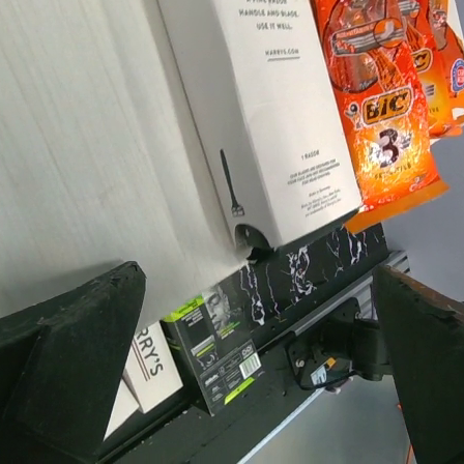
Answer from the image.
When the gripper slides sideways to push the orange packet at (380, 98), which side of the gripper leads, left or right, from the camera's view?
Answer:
right
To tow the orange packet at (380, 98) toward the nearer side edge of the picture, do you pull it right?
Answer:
yes
